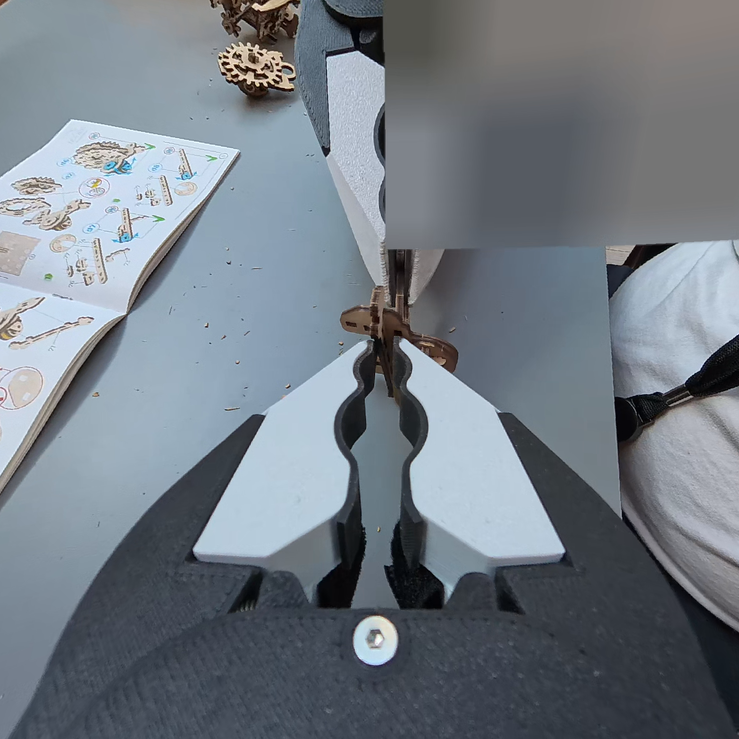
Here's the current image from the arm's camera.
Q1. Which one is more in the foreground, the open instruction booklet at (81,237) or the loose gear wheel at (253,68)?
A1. open instruction booklet

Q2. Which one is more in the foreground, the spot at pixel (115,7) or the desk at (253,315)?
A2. desk at (253,315)

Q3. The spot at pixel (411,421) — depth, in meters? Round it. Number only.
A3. 0.10

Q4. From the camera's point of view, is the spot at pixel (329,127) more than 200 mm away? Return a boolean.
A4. false

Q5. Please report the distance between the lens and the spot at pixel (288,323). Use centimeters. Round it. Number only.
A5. 22

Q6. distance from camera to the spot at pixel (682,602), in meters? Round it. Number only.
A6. 0.26

